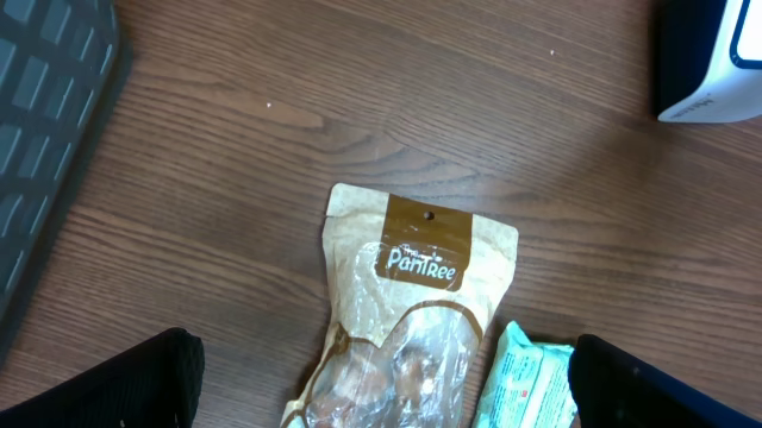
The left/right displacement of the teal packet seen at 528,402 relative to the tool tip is 11.0 cm right.
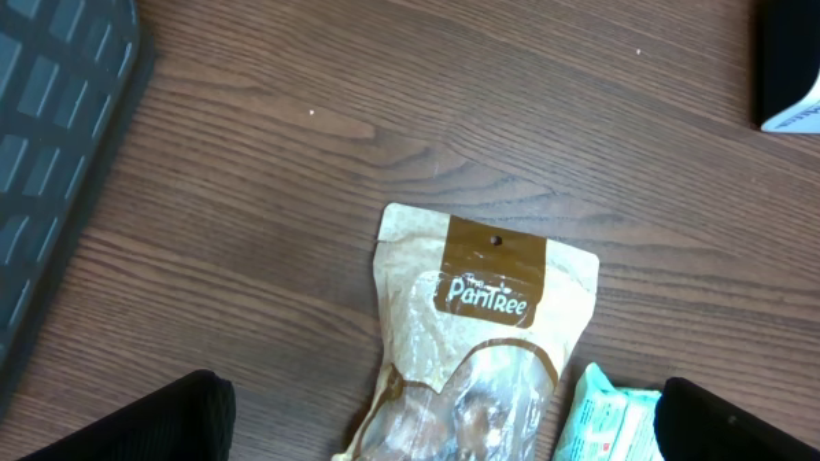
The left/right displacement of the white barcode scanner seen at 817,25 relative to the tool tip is 23.9 cm right.
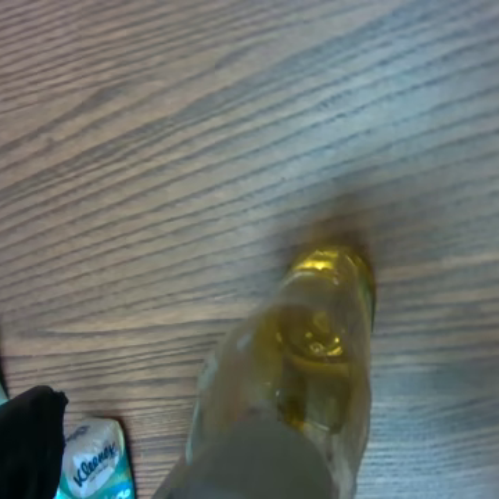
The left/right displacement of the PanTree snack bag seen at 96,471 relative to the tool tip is 10.5 cm left.
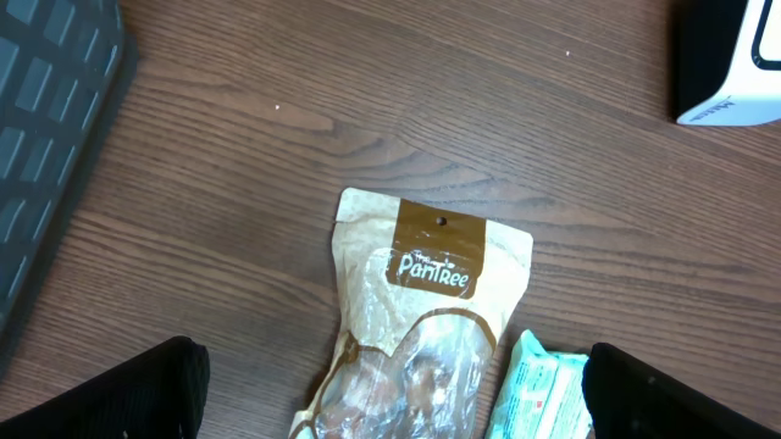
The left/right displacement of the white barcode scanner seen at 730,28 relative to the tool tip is 23.8 cm right.
